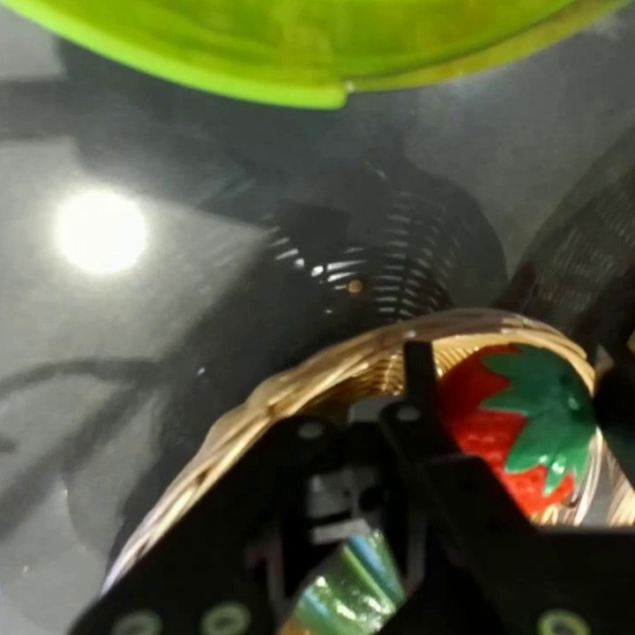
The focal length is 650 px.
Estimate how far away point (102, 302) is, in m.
0.198
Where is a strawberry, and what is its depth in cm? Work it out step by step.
Location: (514, 399)
Edge pixels: (465, 358), (583, 474)
Size in the image = √((583 − 465)² + (474 − 358)²) = 165 px
True size ≈ 4.0 cm
Distance from the camera = focal length × true size / size in the image = 650 × 4.0 / 165 = 15.8 cm
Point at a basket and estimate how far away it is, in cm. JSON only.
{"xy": [354, 371], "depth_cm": 17.9}
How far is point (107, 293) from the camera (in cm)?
19.7
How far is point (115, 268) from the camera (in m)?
0.195
